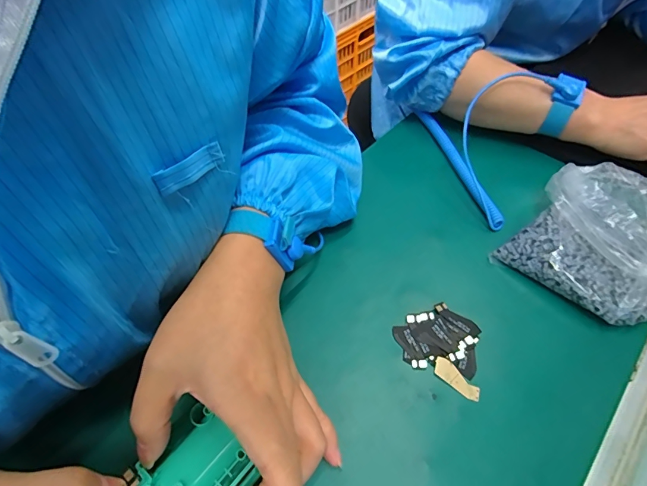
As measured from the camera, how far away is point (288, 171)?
290mm

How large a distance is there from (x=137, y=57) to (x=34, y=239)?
9.1cm

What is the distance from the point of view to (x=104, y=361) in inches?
8.58

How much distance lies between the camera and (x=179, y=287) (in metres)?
0.242

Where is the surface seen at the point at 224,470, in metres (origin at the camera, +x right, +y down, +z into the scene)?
(-0.055, 0.128, 0.217)

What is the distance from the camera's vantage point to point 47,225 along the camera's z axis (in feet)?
0.583

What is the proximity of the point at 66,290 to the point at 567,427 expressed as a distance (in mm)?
316

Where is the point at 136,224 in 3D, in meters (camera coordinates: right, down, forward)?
(-0.095, -0.009, 0.205)

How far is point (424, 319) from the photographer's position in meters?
0.301

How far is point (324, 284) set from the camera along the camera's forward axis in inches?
12.74

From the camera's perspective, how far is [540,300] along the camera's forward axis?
32.0 cm

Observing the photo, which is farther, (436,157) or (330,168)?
(436,157)

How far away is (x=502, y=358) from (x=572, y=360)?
0.180 ft

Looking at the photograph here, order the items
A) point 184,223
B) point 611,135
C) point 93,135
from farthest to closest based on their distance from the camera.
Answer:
point 611,135, point 184,223, point 93,135

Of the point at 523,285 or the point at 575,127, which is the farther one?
the point at 575,127

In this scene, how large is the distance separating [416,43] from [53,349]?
0.376 meters

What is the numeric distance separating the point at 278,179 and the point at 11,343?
0.177m

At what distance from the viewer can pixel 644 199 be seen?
327 millimetres

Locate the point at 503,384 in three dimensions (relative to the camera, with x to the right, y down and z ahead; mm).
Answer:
(131, 103, 277)

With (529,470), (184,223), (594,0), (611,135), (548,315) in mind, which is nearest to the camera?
(184,223)

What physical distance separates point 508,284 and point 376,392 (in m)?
0.150

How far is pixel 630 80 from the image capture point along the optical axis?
20.23 inches

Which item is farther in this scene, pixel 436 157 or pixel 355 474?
pixel 436 157
